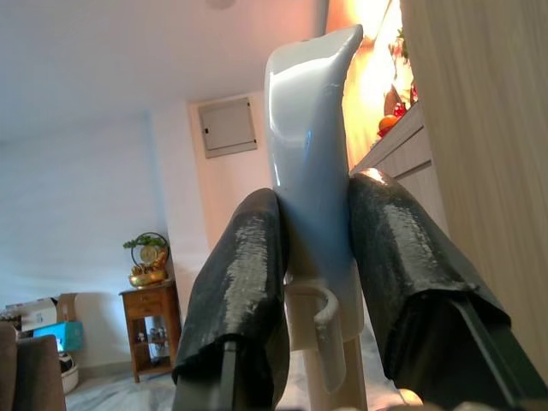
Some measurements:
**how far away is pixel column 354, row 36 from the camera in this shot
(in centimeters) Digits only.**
9.8

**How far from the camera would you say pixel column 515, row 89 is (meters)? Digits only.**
0.852

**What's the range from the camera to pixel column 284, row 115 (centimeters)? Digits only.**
9.3

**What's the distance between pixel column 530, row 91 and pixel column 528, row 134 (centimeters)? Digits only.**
10.1

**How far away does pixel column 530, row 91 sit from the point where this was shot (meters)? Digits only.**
0.834

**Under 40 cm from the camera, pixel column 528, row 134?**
No.

